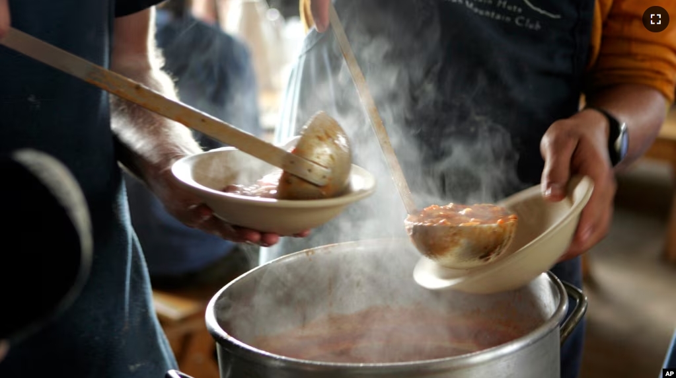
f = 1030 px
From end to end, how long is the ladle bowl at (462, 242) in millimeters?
94

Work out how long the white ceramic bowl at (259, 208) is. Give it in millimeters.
178

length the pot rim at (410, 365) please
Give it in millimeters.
274

